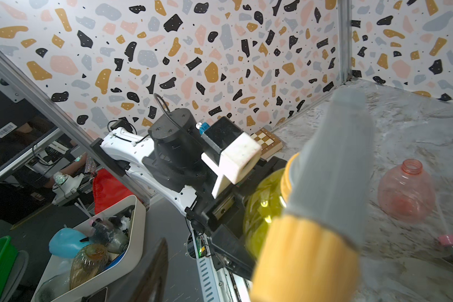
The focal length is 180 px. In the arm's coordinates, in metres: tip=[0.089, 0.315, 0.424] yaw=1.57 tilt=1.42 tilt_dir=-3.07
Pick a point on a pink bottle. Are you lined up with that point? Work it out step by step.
Pink bottle: pixel (406, 187)
Where the gripper would land if lowered straight down: below the picture
Error right in the picture: about 0.251 m
Error up in the picture: about 0.197 m
Picture right, in the arm's axes = (cos(yaw), sin(yaw)) = (cos(1.57), sin(1.57)) = (0.001, 1.000)
Picture up, in the arm's axes = (-sin(yaw), cos(yaw)) = (-1.000, 0.001)
Move = error right * picture right + error up * picture up = 0.251 * (0.001, 1.000) + 0.197 * (-1.000, 0.001) = (-0.197, 0.251) m
New position = tip + move = (0.089, 0.315) + (-0.197, 0.251) = (-0.108, 0.566) m
Distance to move = sqrt((-0.197)^2 + 0.251^2) = 0.319 m
Lined up (within 0.02 m)? 0.319 >= 0.02, so no
